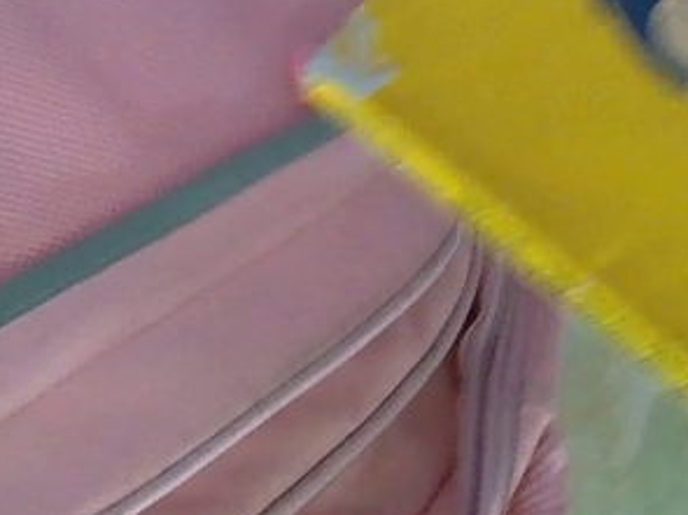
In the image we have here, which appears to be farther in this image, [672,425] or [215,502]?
[672,425]

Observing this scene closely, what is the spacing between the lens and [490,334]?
29.1cm

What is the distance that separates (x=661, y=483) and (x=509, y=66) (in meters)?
0.26

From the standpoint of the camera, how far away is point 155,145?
23.2 centimetres

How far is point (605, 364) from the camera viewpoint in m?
0.37

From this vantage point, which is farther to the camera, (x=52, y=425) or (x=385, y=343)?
(x=385, y=343)

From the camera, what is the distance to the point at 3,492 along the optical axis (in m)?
0.18

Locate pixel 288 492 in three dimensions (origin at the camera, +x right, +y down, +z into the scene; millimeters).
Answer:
(-15, 61, 234)

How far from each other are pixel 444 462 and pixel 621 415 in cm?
12.4

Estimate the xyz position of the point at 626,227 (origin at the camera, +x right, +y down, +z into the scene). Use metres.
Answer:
(0.048, -0.005, 0.158)

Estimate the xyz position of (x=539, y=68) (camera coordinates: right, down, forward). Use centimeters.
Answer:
(3.5, -3.3, 16.6)

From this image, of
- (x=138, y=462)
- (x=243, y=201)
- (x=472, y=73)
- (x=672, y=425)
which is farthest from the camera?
(x=672, y=425)

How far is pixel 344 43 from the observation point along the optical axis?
0.17m

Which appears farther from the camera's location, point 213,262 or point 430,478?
point 430,478

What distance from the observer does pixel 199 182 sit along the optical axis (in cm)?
23.7

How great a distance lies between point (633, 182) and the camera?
0.16m

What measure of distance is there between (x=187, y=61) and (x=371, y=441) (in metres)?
0.11

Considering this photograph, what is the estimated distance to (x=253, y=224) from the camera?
238 millimetres

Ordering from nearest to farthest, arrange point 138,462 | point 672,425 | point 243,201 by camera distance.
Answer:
point 138,462 < point 243,201 < point 672,425

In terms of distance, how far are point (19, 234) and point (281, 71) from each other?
0.09 metres

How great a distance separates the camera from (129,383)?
204 millimetres

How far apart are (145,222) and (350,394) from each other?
73 mm

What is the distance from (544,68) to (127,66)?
0.11m
